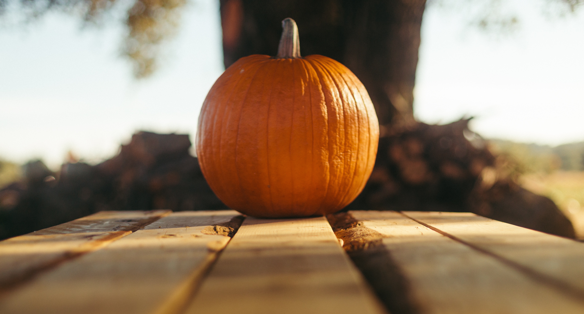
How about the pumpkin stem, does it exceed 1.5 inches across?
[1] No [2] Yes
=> 1
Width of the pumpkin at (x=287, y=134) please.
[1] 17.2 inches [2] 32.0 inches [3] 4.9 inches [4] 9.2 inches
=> 4
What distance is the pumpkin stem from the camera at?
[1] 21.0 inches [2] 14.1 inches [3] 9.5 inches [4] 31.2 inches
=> 1
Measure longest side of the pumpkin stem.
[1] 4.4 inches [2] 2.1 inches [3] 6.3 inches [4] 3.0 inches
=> 2
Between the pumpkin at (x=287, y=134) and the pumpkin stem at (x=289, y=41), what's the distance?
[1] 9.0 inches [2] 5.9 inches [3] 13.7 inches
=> 2
